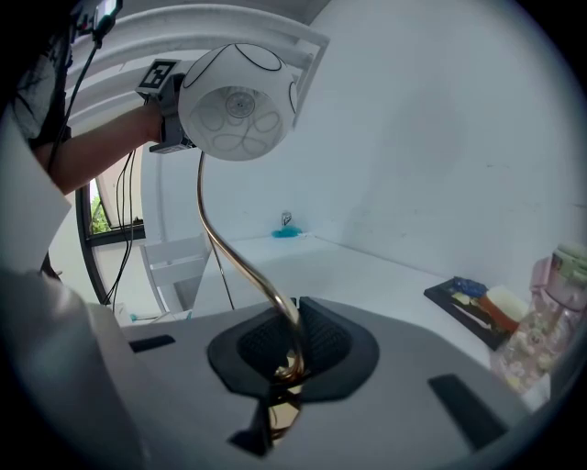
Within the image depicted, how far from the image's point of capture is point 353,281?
335mm

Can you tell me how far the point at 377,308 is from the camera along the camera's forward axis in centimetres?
22.9

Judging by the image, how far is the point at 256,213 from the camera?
0.891m

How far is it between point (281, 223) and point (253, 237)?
0.708ft

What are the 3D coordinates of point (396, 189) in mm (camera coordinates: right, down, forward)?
(332, -142, 386)

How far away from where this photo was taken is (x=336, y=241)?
0.683 metres

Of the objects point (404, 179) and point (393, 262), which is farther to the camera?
point (393, 262)

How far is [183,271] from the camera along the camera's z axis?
24.62 inches

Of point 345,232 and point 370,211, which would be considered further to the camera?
point 345,232

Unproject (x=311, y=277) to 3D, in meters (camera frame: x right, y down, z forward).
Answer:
(0.044, 0.126, 0.375)

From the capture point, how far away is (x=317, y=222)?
31.71 inches

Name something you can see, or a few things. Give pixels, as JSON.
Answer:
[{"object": "shade", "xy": [240, 100]}, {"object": "curved gold stem", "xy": [228, 252]}]

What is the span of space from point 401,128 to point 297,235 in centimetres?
74.4

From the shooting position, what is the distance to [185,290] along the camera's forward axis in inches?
29.03

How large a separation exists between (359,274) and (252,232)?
2.362 ft

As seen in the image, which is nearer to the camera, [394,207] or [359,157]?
[394,207]

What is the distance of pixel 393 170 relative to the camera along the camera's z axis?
384 millimetres

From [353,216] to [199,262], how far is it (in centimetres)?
83.0
